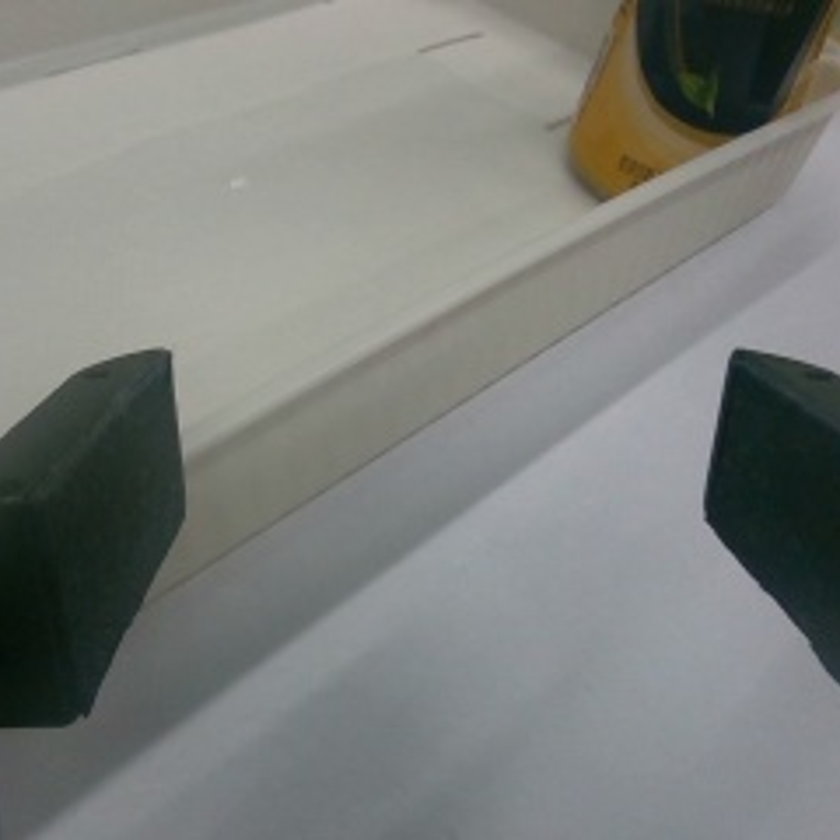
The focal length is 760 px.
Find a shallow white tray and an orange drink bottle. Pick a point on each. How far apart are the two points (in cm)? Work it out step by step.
Shallow white tray: at (481, 330), depth ≈ 15.5 cm
Orange drink bottle: at (708, 82), depth ≈ 19.0 cm
Offset across the image ≈ 9.1 cm
Depth offset = 19.0 − 15.5 = 3.5 cm
Straight-line distance = √(offset across the image² + depth offset²) = √(9.1² + 3.5²) = 9.7 cm
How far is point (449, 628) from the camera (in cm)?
13.6
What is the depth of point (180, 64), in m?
0.257
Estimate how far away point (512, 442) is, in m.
0.165
